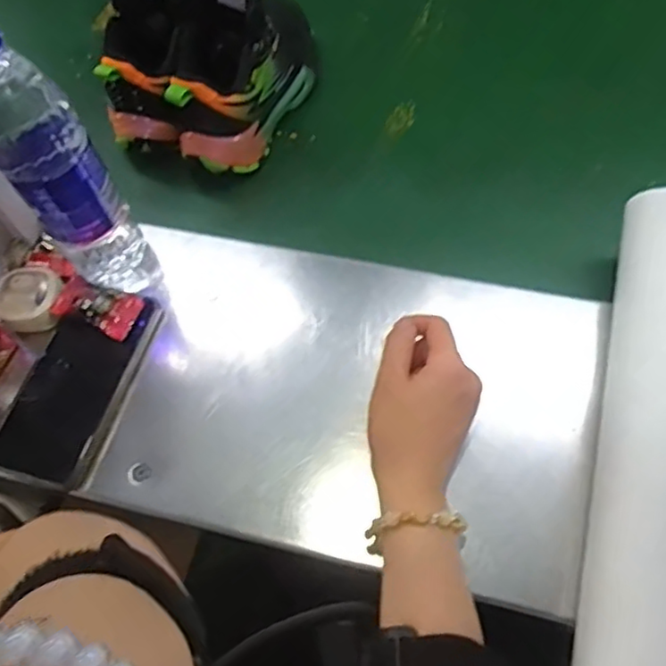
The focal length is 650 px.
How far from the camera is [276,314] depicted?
545 millimetres

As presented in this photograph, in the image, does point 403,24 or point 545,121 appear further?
point 403,24

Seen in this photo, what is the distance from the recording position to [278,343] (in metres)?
0.547

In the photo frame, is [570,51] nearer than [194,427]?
No

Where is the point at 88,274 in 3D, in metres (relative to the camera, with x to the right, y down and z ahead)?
(-0.198, -0.048, 0.523)

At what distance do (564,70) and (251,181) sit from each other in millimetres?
348

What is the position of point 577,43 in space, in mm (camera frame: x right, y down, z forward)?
(258, -307, 687)

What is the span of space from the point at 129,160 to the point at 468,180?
0.331m

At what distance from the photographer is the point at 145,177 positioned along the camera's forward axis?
0.634m

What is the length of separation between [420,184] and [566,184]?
14.3cm

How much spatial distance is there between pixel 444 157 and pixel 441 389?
12.28 inches

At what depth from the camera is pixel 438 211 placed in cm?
62.7

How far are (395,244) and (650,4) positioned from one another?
1.323 ft

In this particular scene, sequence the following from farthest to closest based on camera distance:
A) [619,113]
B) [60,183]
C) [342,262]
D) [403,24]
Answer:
[403,24]
[619,113]
[342,262]
[60,183]

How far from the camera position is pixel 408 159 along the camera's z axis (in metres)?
0.633

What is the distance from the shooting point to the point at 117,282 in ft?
1.755

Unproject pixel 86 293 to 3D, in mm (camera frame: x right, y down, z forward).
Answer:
(-197, -32, 514)

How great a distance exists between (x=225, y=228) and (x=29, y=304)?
18.6 centimetres

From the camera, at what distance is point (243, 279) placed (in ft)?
1.779

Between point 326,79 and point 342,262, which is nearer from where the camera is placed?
point 342,262

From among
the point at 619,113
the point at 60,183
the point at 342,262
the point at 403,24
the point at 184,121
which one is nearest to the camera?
the point at 60,183

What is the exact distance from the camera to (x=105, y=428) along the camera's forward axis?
1.591 ft

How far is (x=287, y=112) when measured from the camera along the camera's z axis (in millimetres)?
645
